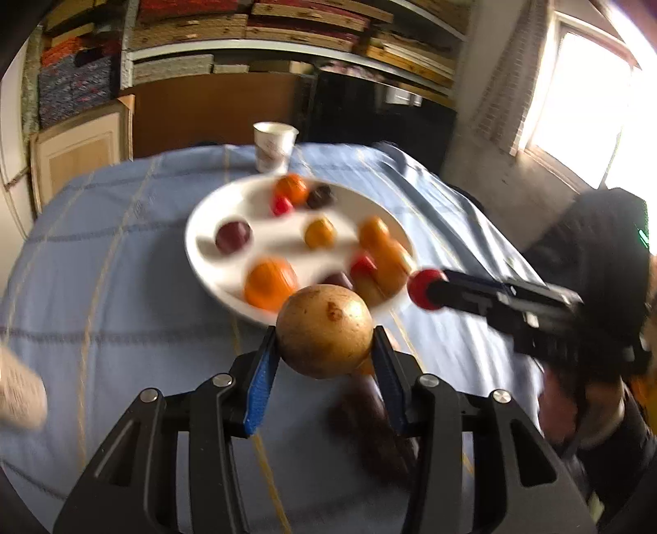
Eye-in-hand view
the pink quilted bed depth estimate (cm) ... Not found.
the round tan fruit - width (cm) ... 4
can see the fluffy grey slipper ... N.
